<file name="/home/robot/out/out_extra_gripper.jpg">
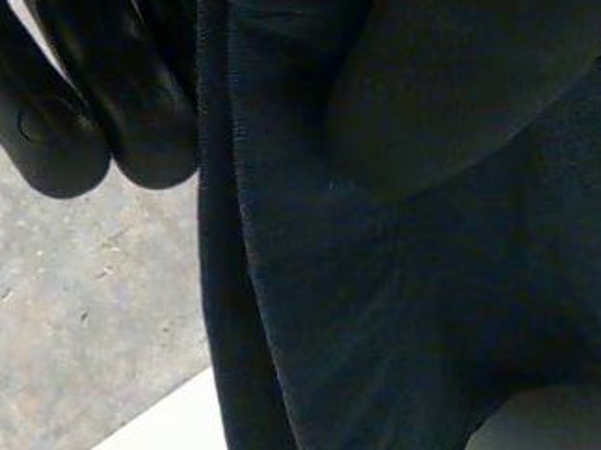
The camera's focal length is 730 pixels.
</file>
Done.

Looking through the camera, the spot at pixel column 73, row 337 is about 23.3 inches away.
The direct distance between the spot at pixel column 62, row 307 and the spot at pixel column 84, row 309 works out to 0.7 inches.
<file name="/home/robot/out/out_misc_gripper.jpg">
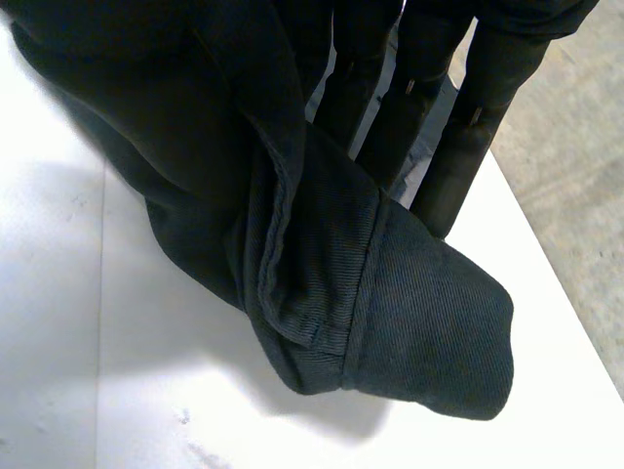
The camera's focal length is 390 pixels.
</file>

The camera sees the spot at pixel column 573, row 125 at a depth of 20.2 inches.
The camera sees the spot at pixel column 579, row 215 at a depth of 19.4 inches.
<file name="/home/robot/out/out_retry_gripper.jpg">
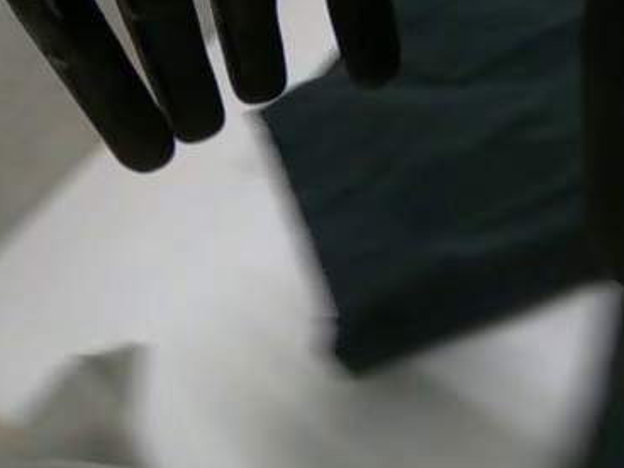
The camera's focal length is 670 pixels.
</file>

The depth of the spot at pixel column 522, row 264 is 10.3 inches.
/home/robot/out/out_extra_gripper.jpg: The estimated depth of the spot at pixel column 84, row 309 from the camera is 23.3 inches.
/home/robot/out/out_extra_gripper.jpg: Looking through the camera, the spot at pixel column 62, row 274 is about 22.9 inches away.
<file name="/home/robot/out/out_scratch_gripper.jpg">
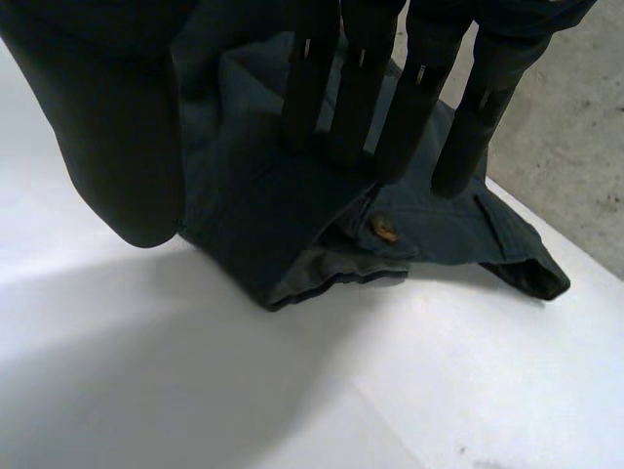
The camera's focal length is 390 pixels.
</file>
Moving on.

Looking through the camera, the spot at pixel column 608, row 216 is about 20.3 inches away.
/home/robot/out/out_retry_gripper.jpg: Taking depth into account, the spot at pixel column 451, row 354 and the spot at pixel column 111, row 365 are 7.7 inches apart.
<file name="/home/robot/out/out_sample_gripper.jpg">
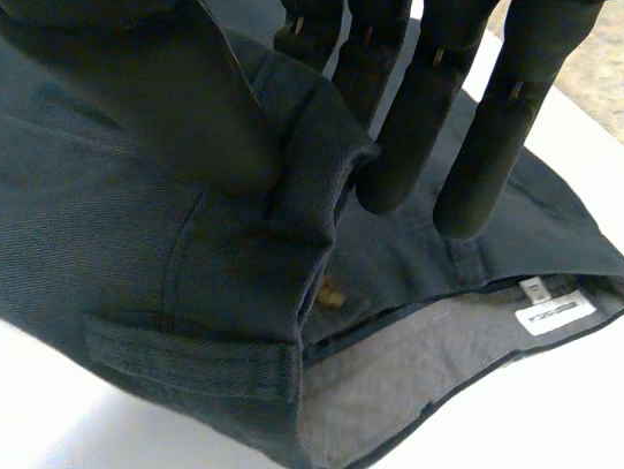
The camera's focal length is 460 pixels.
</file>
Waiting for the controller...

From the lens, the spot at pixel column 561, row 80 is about 24.8 inches away.
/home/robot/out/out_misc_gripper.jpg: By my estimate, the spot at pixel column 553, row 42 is 21.5 inches from the camera.
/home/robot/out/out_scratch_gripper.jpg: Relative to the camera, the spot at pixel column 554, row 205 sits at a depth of 21.9 inches.
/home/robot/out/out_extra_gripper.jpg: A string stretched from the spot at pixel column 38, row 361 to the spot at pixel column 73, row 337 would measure 1.3 inches.
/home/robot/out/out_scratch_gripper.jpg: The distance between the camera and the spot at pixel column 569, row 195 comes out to 21.3 inches.
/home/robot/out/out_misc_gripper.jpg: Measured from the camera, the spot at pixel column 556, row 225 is 20.2 inches away.
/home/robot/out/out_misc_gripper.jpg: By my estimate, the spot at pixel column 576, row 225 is 19.5 inches from the camera.
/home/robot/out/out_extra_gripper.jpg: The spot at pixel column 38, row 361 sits 22.8 inches from the camera.
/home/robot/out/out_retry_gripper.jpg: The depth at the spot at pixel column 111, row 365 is 14.5 inches.
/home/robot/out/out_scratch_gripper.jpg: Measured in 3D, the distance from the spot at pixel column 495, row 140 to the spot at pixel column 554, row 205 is 5.1 inches.
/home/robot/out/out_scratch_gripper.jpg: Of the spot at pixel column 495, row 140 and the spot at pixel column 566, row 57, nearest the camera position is the spot at pixel column 566, row 57.
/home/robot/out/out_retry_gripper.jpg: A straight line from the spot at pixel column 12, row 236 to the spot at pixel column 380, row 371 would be 17.6 inches long.
